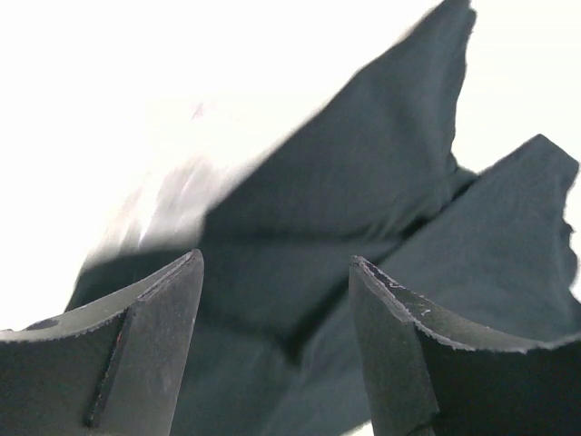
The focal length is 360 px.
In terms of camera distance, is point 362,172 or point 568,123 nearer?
point 362,172

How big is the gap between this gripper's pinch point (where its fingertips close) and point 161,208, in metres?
0.090

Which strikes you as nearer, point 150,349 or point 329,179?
point 150,349

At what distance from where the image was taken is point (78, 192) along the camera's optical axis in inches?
7.09

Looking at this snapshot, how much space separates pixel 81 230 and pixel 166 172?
0.054 m

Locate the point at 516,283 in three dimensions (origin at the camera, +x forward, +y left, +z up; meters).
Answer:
(0.459, -0.296, -0.083)

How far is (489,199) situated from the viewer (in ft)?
1.203

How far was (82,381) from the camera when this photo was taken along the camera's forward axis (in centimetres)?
6.5

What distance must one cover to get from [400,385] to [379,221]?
222 mm

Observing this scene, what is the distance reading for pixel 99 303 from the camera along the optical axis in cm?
9.1

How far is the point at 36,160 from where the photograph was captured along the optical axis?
0.167 metres

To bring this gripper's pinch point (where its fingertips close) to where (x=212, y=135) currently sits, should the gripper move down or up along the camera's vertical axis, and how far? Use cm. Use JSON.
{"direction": "up", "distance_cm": 6.6}

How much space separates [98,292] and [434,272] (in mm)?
301

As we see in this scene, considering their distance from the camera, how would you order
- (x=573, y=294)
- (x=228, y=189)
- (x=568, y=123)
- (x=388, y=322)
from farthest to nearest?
(x=573, y=294)
(x=568, y=123)
(x=228, y=189)
(x=388, y=322)

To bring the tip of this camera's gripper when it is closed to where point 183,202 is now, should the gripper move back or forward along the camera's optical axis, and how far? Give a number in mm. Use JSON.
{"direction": "forward", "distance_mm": 59}

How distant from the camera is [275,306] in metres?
0.267

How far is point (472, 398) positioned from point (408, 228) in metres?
0.273

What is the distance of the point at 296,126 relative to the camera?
23.0 cm

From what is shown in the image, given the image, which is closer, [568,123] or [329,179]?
[329,179]

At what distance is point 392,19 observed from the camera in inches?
9.48

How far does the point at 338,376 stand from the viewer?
1.092ft

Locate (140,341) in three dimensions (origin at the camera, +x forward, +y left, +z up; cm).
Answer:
(8.9, 3.8, -3.1)

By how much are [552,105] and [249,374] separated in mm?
404

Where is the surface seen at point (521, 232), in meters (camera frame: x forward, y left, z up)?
(0.423, -0.280, -0.014)

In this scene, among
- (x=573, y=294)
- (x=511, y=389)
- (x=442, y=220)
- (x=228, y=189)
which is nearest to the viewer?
(x=511, y=389)

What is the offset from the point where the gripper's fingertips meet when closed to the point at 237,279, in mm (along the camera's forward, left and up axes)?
(93, 29, -22)

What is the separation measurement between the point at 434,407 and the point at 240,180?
0.587 ft
